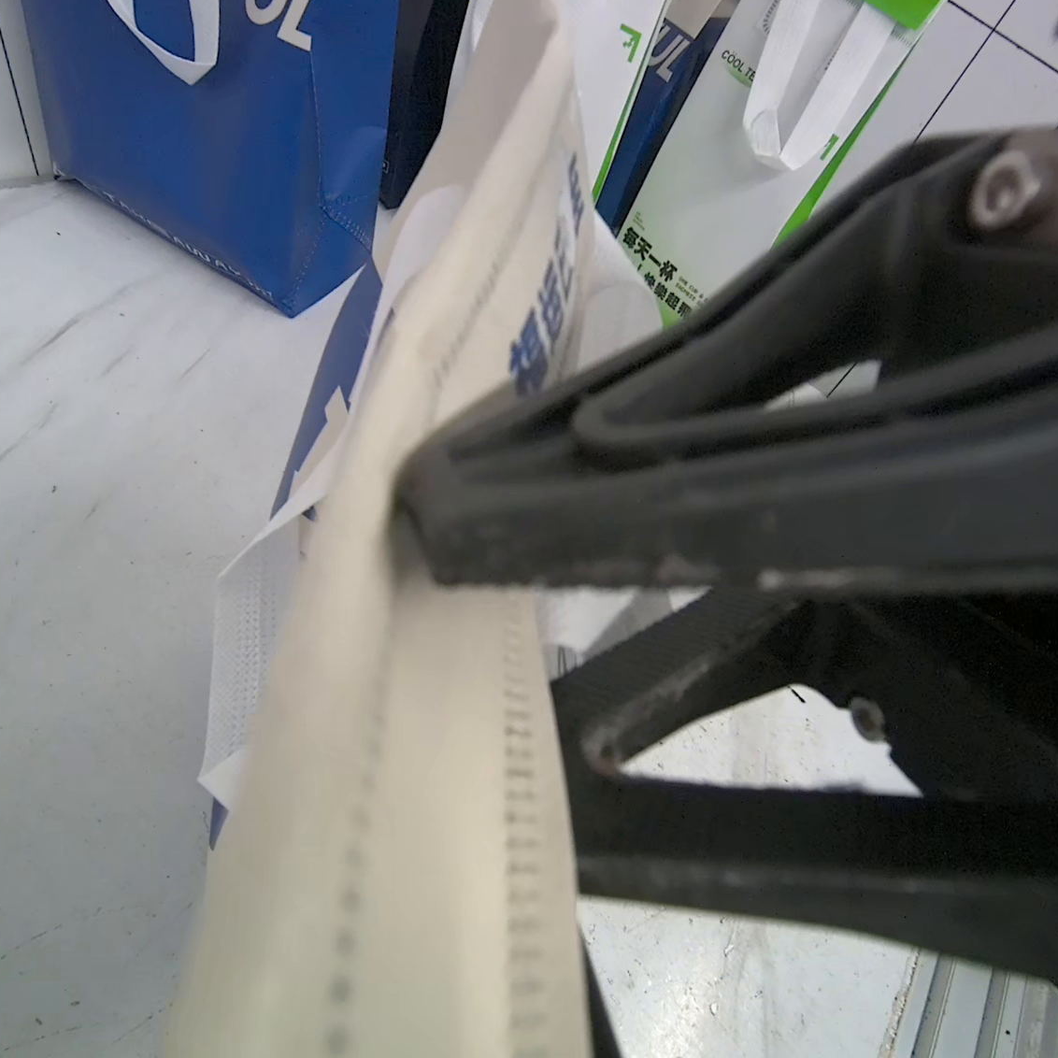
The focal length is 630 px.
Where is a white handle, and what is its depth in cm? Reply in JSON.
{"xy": [190, 68], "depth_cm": 34.2}
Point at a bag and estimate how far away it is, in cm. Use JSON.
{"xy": [233, 142], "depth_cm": 36.0}
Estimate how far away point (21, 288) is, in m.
0.367
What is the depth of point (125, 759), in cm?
25.8
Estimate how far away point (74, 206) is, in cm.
41.9
